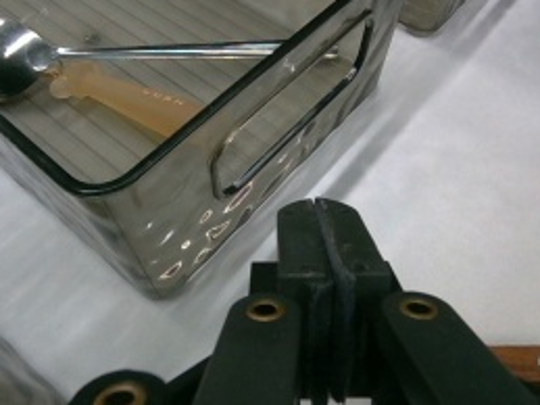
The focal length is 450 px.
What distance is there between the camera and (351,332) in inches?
2.85

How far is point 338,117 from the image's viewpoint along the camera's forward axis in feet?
0.656

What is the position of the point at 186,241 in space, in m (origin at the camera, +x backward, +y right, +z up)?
(-0.147, -0.027, -0.013)

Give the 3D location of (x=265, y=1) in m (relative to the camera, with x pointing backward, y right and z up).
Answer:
(-0.239, -0.002, 0.106)

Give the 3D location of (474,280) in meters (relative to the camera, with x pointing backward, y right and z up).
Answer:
(-0.172, 0.078, -0.030)

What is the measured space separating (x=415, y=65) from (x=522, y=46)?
0.063 metres

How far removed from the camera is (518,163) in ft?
0.658

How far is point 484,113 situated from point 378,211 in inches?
3.14

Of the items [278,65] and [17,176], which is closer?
[278,65]

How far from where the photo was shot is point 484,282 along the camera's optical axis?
0.562 feet

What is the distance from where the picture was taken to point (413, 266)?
17.4 cm

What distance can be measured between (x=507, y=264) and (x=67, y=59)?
0.212 m

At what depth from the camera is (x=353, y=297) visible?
0.234 ft

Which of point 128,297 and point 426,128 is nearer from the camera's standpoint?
point 128,297

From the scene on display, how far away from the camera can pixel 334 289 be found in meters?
0.072

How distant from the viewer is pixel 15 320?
0.162 meters

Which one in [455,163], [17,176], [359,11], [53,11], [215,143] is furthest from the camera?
[53,11]

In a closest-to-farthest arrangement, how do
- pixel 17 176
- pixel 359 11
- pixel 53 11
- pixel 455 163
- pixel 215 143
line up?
pixel 215 143 < pixel 359 11 < pixel 17 176 < pixel 455 163 < pixel 53 11

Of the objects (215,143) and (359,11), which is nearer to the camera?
(215,143)

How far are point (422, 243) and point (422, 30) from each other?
4.94 inches

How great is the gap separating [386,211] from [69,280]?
12.7 cm

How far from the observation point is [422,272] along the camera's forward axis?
173 millimetres

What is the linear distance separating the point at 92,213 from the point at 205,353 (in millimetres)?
70
